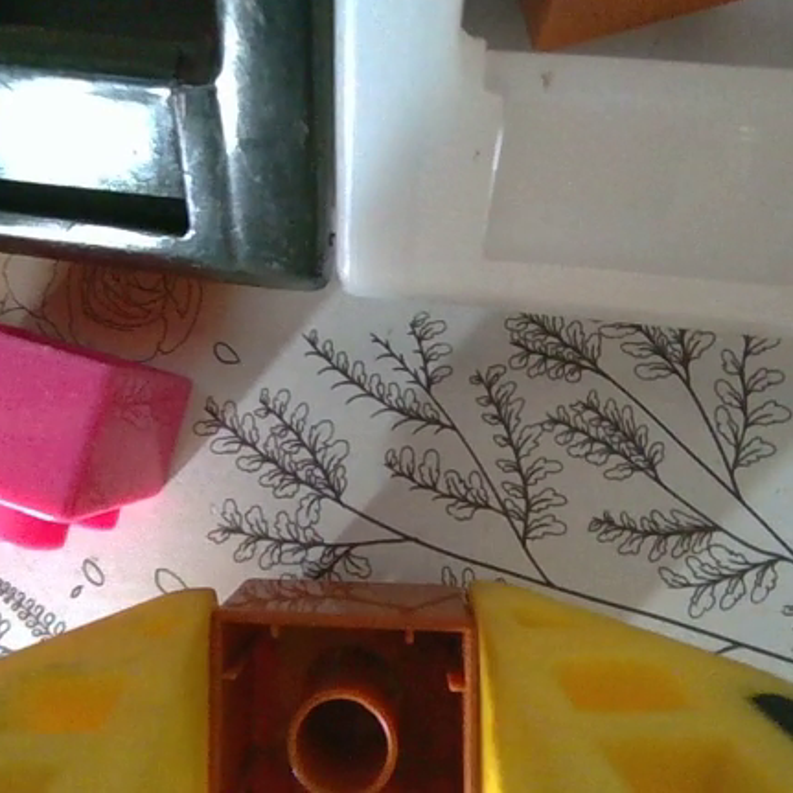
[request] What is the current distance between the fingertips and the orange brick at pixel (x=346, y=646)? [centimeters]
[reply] About 0.3 cm straight-line.
